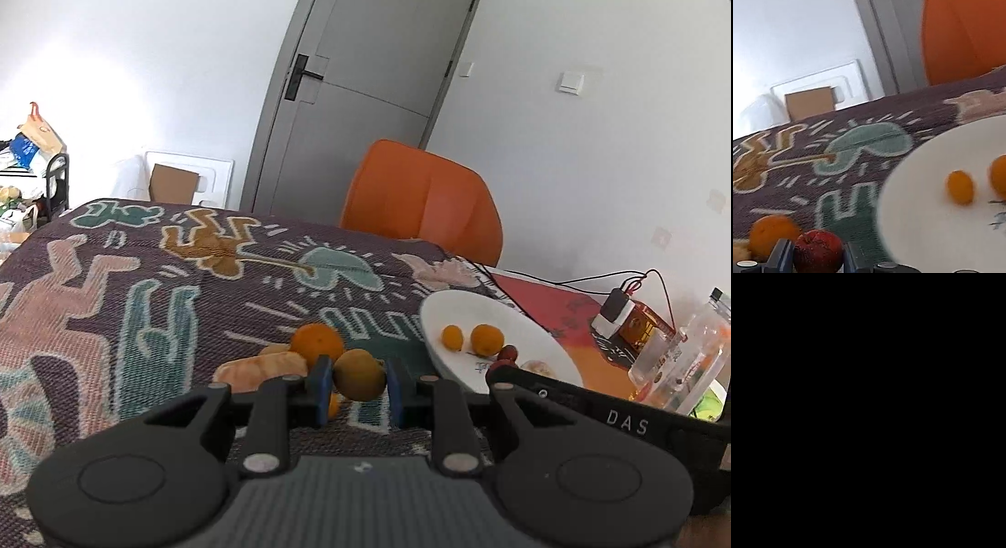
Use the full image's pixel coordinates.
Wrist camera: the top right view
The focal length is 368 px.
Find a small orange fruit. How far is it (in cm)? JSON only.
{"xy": [960, 186], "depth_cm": 26.7}
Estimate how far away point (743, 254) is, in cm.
28.0
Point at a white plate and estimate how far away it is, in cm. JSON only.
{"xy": [939, 229], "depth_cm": 25.1}
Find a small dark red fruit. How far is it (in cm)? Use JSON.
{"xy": [818, 255], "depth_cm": 12.6}
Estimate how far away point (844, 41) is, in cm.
166.7
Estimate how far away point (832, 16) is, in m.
1.617
